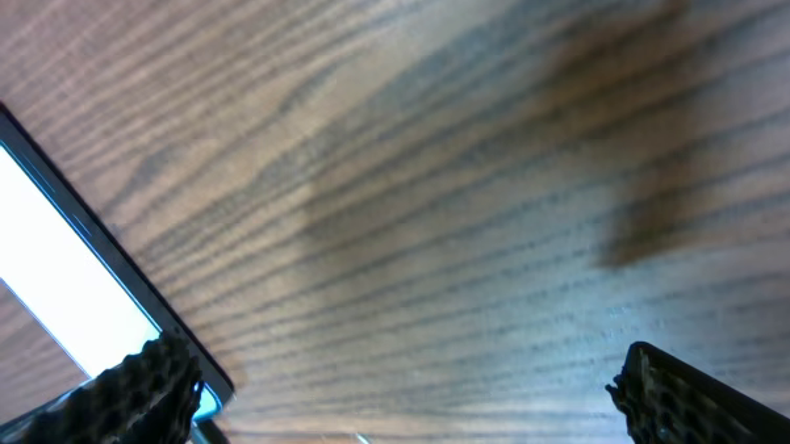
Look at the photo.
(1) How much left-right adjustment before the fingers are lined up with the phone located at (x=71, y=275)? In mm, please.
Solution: Measured sideways from the fingers, the position of the phone located at (x=71, y=275) is 144 millimeters left.
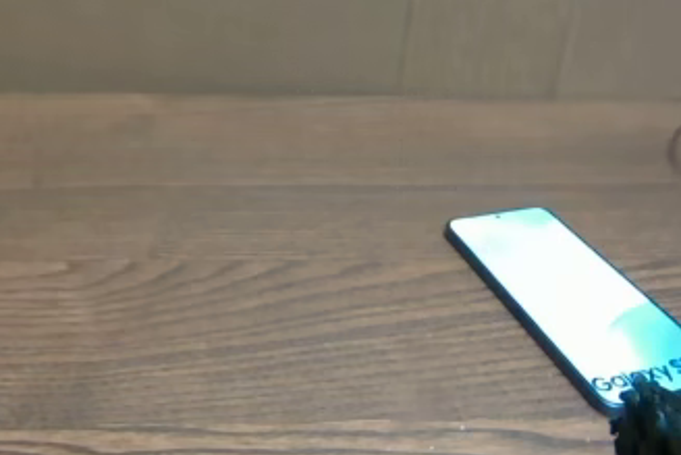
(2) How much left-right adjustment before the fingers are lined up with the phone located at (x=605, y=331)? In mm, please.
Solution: Measured sideways from the fingers, the position of the phone located at (x=605, y=331) is 178 millimeters right.
